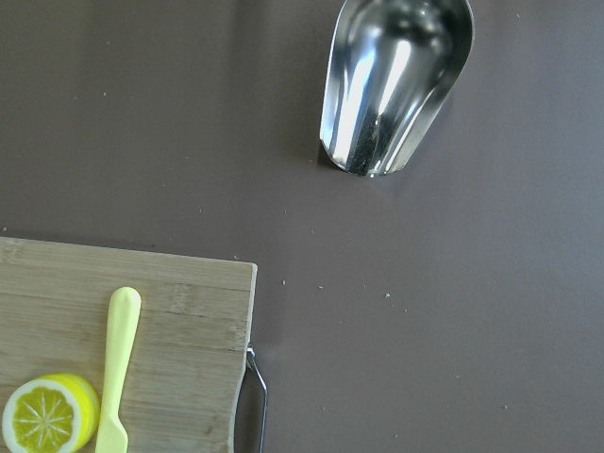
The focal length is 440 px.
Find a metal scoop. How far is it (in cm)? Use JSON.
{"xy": [399, 51], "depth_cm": 32.7}
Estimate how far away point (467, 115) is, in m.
0.344
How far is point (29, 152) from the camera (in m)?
0.352
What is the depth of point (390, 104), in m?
0.328
